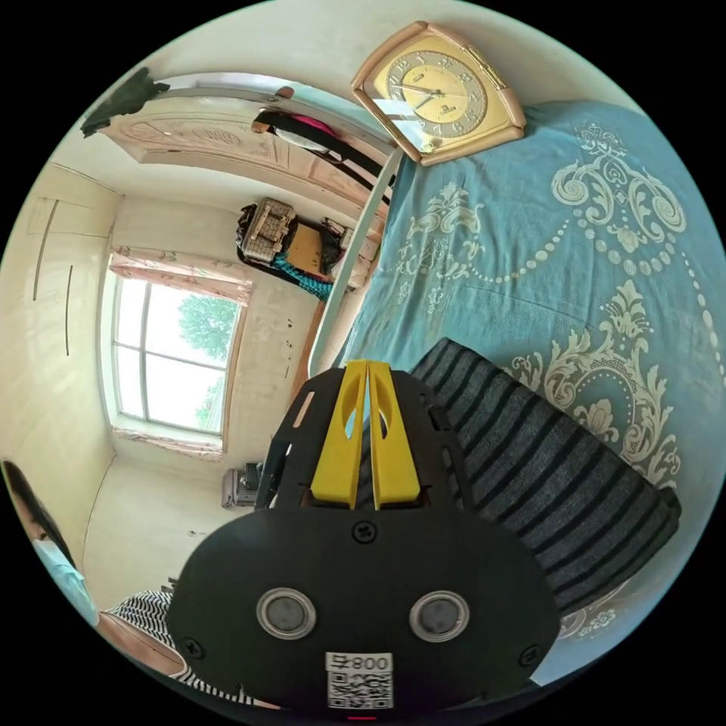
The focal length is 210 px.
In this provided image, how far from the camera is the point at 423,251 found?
465 millimetres

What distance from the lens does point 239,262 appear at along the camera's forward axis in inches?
83.01

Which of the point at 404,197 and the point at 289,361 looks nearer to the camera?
the point at 404,197

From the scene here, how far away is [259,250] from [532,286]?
2001 millimetres

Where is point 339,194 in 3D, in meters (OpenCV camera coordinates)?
(-0.215, -1.339, 1.316)

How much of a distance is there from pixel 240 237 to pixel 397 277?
1780 millimetres

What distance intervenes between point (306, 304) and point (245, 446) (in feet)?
8.53

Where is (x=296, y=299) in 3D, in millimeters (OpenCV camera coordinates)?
(-952, -924, 2686)

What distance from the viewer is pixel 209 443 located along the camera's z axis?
292.2cm

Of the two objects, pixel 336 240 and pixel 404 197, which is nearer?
pixel 404 197

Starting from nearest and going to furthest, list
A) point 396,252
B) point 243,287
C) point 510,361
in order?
point 510,361 → point 396,252 → point 243,287

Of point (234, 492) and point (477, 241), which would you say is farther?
point (234, 492)

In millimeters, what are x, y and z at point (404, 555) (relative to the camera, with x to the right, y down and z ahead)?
(9, 45, 40)

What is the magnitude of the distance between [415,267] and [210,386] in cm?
350.2

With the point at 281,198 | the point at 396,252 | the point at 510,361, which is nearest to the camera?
the point at 510,361

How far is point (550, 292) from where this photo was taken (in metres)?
0.22

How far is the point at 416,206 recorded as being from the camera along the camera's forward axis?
511 mm

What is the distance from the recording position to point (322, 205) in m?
1.41

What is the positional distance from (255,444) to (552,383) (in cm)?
397.8

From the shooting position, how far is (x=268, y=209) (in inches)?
56.08

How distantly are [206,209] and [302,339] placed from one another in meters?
2.20

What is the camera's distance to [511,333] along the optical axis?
0.27m

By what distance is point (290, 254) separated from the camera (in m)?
1.81
